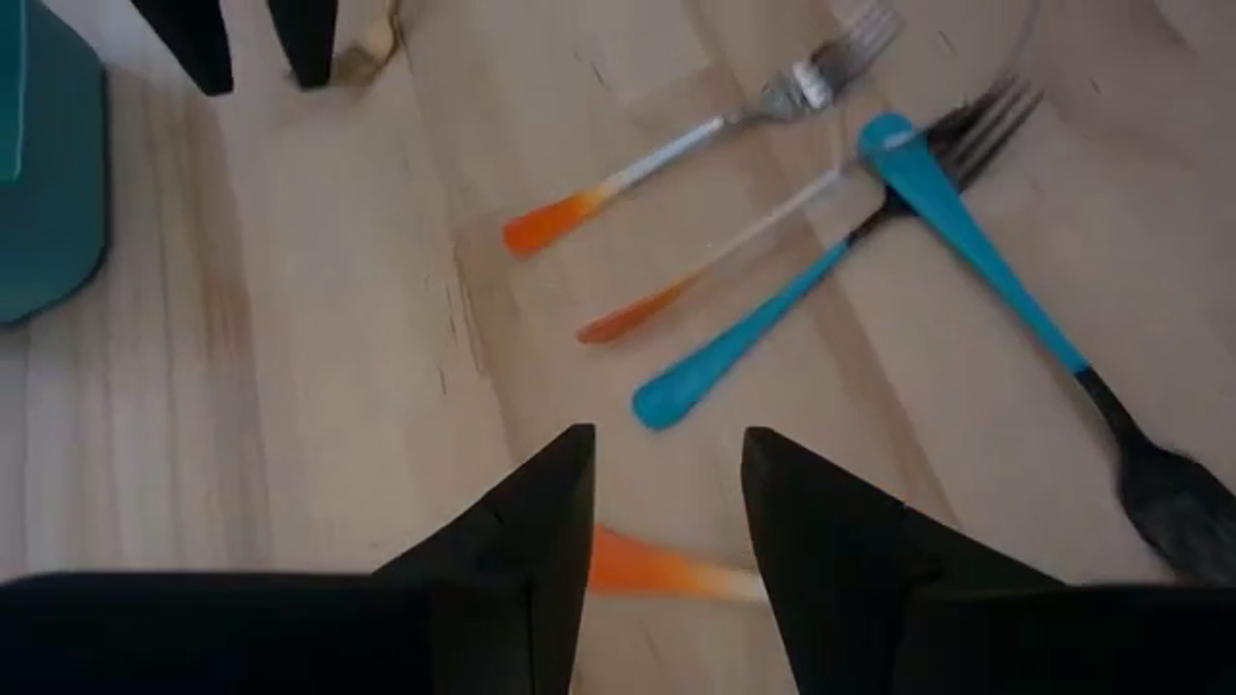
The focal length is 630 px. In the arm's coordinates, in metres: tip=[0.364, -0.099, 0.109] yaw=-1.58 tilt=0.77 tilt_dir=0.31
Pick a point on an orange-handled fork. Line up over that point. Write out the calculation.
Orange-handled fork: at (800, 93)
Going straight down, the gripper lands at: (753, 527)
Offset right in the image ≈ 0.033 m
Offset up in the image ≈ 0.165 m
Image right, in the arm's axes = (cos(yaw), sin(yaw)) = (cos(-1.58), sin(-1.58)) = (-0.009, -1.000)
Image up, in the arm's axes = (-sin(yaw), cos(yaw)) = (1.000, -0.009)
Move = offset right · image right + offset up · image up = 0.033 · (-0.009, -1.000) + 0.165 · (1.000, -0.009) = (0.165, -0.034) m
Target = tip + move = (0.364, -0.099) + (0.165, -0.034) = (0.529, -0.133) m
Distance to move = √(0.165² + (-0.034)²) = 0.168 m
Lined up already (within 0.02 m)? 0.168 ≥ 0.02, so no
